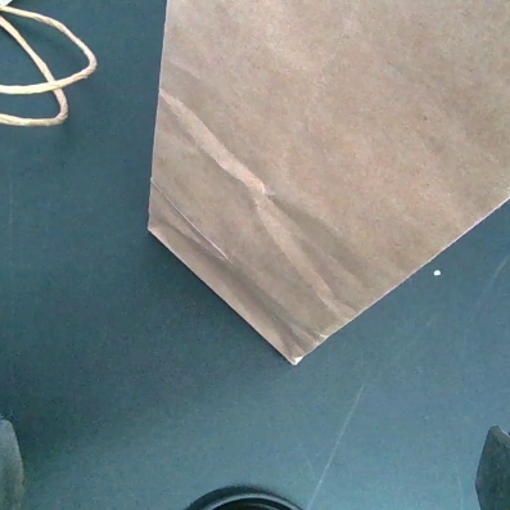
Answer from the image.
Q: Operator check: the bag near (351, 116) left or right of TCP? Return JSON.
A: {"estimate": "right"}
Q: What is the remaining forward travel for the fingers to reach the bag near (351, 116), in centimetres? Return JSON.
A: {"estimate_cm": 7.9}
